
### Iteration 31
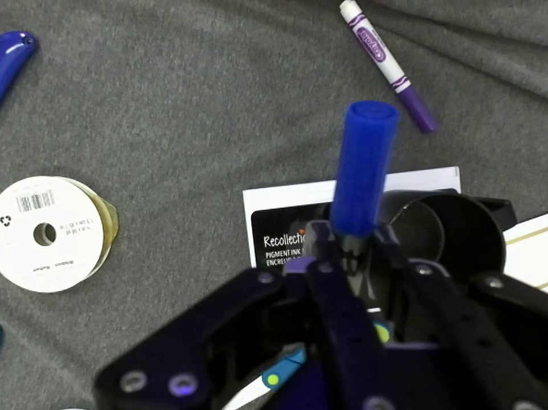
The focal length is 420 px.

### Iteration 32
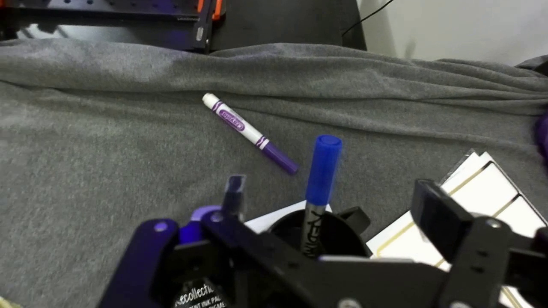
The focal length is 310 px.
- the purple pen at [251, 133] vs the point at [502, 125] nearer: the purple pen at [251, 133]
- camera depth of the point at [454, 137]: 40.2 centimeters
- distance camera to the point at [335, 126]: 39.1 centimeters
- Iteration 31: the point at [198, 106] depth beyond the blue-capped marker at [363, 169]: 22.8 centimeters
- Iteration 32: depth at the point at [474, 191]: 39.1 centimeters
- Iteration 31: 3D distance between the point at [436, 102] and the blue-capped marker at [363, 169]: 27.7 centimeters
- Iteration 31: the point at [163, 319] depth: 38.5 centimeters
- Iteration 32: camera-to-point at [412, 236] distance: 36.1 centimeters
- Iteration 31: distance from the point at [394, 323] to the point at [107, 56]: 34.2 centimeters
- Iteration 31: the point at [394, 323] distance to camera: 14.0 centimeters
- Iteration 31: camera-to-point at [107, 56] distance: 37.0 centimeters
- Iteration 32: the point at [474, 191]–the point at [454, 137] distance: 7.3 centimeters
